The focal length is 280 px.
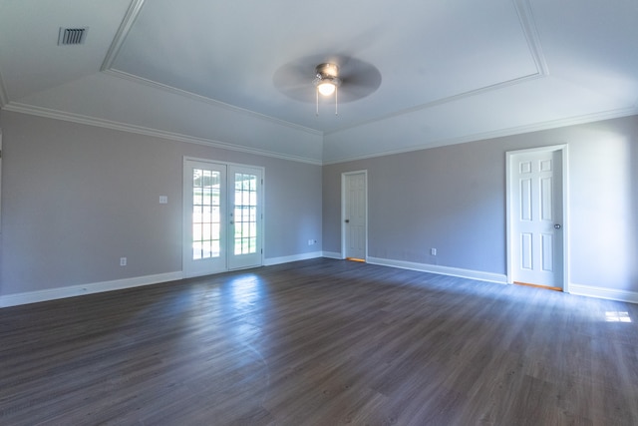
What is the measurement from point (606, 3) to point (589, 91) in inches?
74.7

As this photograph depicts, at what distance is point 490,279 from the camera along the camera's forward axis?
4852mm

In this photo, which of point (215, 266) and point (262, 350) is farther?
point (215, 266)

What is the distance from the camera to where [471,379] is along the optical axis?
6.67 ft

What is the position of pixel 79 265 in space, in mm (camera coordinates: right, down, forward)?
(-3423, 754, 4039)

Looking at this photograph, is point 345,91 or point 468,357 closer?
point 468,357

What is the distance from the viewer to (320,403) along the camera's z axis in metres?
1.77

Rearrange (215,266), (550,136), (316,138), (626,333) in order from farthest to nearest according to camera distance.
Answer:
(316,138) → (215,266) → (550,136) → (626,333)

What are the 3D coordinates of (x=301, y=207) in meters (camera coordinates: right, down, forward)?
(-0.44, -0.15, 7.07)

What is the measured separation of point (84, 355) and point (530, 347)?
384 cm

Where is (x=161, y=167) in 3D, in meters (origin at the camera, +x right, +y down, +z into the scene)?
(-2.68, -0.78, 4.82)

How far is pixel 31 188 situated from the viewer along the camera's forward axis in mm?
3703

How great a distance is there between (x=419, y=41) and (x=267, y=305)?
344 centimetres

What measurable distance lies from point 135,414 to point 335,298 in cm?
261

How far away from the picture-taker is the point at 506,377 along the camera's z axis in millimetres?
2055

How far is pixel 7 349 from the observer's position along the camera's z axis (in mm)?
2449

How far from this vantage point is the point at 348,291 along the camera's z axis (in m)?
4.27

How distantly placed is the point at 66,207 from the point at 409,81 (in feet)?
16.4

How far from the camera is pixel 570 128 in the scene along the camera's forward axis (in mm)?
4156

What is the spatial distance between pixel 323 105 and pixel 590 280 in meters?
4.72

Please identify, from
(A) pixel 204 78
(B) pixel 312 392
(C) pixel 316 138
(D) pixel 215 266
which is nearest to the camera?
(B) pixel 312 392

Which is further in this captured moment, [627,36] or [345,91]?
[345,91]

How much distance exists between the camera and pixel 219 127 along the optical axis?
16.6ft
